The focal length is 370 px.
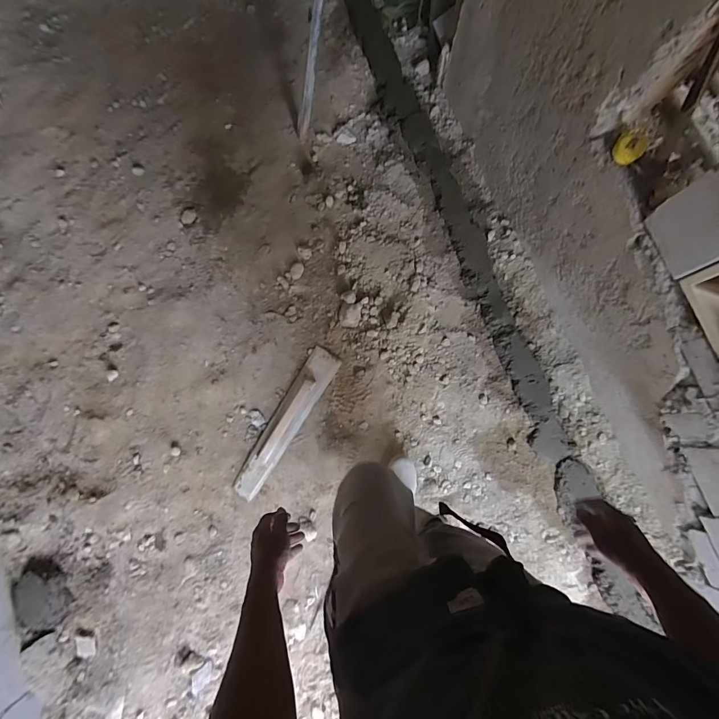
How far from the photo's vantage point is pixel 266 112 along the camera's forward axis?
1611 mm

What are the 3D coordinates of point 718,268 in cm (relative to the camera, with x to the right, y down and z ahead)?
(76.9, -19.4, 79.0)

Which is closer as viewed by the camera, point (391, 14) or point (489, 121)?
point (489, 121)

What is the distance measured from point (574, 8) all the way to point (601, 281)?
0.684 meters

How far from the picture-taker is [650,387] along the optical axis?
1.057 metres

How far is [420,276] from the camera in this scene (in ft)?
4.611

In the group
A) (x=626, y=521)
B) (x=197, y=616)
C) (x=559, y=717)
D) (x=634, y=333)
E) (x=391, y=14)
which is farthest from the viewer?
(x=391, y=14)

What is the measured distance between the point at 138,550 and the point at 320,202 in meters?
1.460

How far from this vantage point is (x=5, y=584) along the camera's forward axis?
121.8 cm

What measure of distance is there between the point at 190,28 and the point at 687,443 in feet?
8.458

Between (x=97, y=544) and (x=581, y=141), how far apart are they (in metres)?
1.967

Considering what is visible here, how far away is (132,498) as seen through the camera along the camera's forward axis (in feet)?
4.266

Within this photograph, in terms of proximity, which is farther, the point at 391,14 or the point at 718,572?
the point at 391,14

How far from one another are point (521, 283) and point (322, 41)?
4.605ft

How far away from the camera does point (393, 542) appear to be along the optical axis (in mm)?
656

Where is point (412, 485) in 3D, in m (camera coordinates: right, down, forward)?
(0.184, 0.435, 1.274)

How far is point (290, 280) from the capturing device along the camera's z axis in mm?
1468

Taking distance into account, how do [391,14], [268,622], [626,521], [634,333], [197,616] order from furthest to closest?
[391,14]
[197,616]
[634,333]
[626,521]
[268,622]

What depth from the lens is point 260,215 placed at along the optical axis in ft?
4.986

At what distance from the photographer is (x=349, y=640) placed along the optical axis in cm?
46.0

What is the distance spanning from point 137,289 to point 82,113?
899 millimetres

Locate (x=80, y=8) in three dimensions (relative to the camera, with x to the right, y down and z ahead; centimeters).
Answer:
(-129.5, -162.5, 171.2)
